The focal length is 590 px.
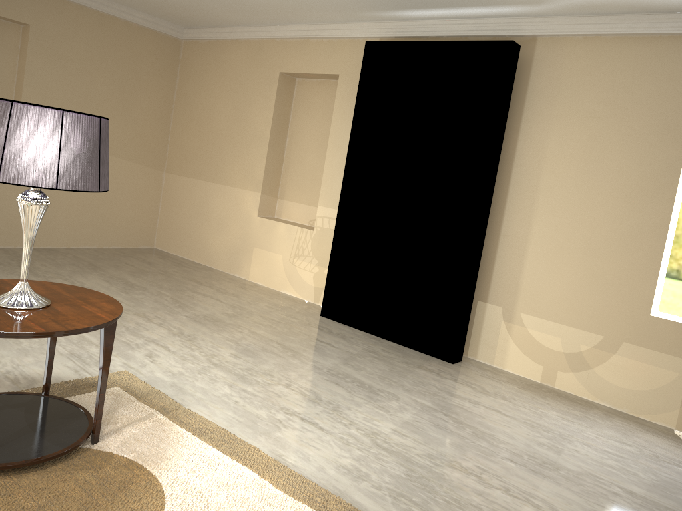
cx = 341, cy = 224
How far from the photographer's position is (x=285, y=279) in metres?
5.23

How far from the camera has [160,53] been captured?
19.8 feet

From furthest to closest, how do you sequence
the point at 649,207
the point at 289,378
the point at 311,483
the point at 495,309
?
the point at 495,309 → the point at 649,207 → the point at 289,378 → the point at 311,483

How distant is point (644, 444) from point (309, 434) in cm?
181

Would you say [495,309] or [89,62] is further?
[89,62]

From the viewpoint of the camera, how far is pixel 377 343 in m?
4.12

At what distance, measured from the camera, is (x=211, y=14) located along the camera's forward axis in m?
5.40

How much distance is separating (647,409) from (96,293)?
3091mm

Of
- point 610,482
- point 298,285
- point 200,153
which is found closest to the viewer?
point 610,482

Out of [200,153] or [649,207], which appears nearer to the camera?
[649,207]

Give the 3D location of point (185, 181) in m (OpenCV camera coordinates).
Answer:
(-1.62, -0.44, 6.13)

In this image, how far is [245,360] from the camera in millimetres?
3344

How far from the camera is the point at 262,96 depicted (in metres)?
5.48

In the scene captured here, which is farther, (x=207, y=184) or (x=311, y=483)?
(x=207, y=184)

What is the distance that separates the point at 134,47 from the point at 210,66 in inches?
29.4

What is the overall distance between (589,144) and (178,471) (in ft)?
9.89

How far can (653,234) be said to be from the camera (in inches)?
136

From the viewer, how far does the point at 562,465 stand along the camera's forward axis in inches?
105

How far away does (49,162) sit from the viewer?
6.02ft

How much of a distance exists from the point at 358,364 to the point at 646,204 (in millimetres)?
1964

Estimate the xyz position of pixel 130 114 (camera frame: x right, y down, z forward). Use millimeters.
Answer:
(-2112, -1095, 5910)

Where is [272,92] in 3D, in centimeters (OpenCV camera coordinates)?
(-63, -121, 541)

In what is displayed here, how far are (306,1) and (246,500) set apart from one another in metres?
3.60
